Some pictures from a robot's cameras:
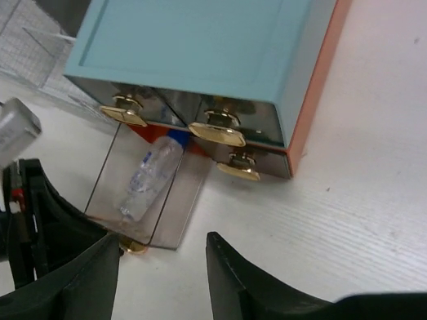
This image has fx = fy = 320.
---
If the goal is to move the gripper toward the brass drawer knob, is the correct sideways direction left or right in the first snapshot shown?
left

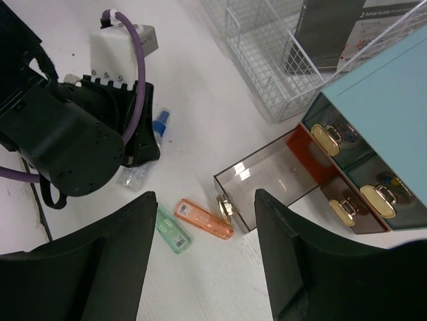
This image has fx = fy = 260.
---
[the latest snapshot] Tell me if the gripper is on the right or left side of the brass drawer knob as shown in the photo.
left

